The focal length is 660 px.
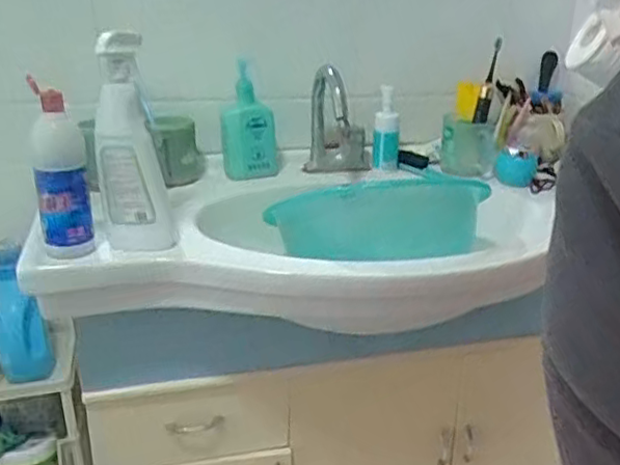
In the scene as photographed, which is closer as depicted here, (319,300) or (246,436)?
(319,300)

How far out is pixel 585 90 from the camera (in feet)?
3.286

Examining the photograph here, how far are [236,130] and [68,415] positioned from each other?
56.3 cm

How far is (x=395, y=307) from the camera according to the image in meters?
0.884

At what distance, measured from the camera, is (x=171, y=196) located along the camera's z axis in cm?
105.5

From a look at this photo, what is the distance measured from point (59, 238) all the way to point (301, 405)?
45.7 centimetres

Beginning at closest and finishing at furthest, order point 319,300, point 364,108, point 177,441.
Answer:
point 319,300 → point 177,441 → point 364,108

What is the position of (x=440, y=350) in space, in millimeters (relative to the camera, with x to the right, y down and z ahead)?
(218, 197, 1088)

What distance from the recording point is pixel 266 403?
3.398 ft

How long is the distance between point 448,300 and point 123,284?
16.75 inches

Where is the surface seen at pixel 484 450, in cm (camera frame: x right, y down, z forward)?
(31.8, 39.9, 118.7)

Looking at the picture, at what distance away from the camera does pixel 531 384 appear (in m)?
1.161

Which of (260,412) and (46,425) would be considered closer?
(260,412)

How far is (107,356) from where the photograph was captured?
0.927 m

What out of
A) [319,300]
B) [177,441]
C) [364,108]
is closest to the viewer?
[319,300]

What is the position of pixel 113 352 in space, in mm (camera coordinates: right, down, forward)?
(-270, 165, 926)

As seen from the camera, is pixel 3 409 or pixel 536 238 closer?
pixel 536 238

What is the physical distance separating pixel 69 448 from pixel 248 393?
390 mm

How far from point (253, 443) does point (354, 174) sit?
48.6cm

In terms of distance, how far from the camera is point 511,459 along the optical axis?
47.52 inches

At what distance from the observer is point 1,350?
1.093m

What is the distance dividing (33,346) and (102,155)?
0.458 metres

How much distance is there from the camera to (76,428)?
3.814 ft
